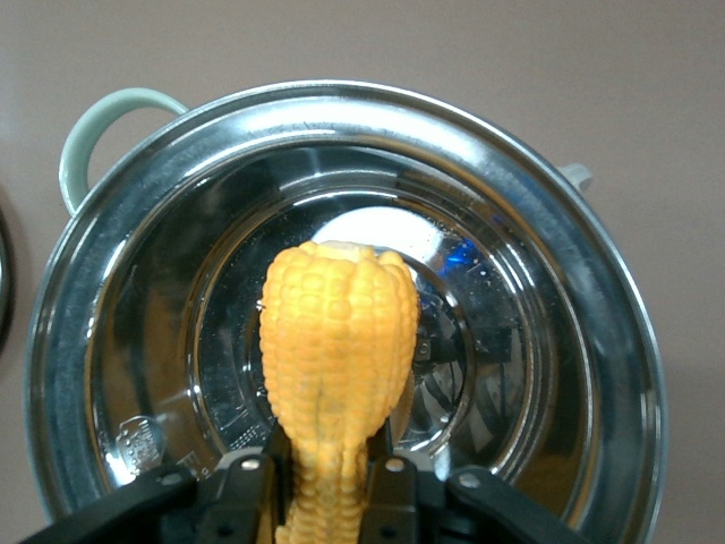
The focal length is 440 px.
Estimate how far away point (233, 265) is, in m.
0.226
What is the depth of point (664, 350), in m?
0.262
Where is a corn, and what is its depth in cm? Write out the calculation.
Position in the image: (337, 365)
Edges: (267, 392), (402, 392)
Apparent size = 402 - 267 = 135 px
Real size ~ 4.3 cm
Depth = focal length * real size / apparent size = 440 * 4.3 / 135 = 14.0 cm
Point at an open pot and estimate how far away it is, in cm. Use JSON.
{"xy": [137, 183], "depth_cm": 16.7}
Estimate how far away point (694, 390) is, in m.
0.258
